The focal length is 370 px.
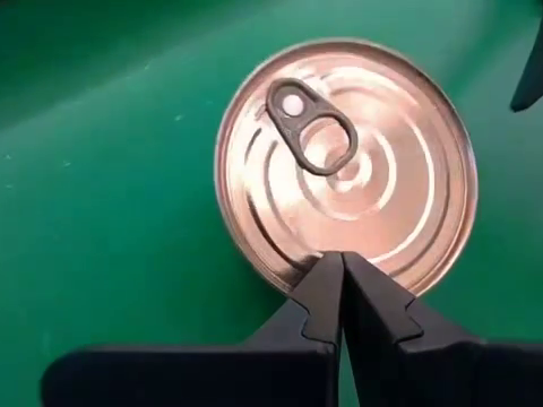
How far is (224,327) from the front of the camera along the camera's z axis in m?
0.128

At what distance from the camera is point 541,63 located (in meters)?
0.143

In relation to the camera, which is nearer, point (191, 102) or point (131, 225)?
point (131, 225)

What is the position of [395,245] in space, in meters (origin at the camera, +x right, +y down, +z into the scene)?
(0.037, 0.013, 0.107)

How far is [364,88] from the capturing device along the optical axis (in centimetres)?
11.4

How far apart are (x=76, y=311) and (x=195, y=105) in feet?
0.315

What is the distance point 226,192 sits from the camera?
10.2 cm

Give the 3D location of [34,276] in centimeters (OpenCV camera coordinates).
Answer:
(-7.6, 2.4, 12.6)

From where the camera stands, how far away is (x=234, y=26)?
0.658 ft

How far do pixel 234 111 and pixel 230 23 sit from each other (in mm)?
116

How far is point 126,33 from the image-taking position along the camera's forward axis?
0.600 feet

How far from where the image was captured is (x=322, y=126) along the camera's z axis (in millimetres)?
113

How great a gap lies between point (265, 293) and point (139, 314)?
0.043m

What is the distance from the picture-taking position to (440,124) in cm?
11.4

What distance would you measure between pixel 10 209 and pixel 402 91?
0.138m

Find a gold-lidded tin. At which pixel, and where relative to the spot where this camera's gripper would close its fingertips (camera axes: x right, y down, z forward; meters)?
(344, 164), offset (0.000, -0.032, 0.000)

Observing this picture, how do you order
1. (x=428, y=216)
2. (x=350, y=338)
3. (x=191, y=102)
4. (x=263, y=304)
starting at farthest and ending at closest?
(x=191, y=102), (x=263, y=304), (x=428, y=216), (x=350, y=338)

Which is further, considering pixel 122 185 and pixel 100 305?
pixel 122 185
